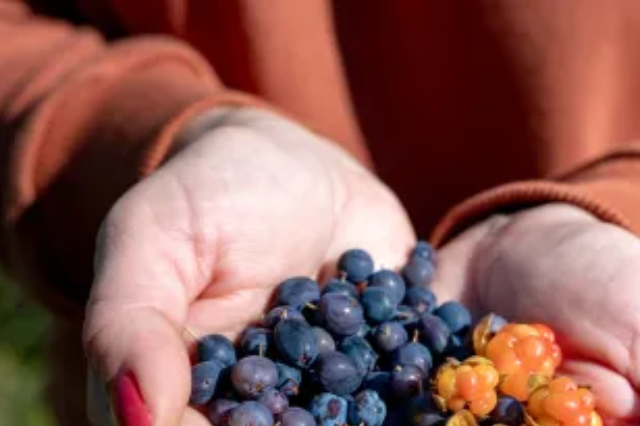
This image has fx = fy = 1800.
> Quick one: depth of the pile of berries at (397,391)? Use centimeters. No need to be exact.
47 centimetres
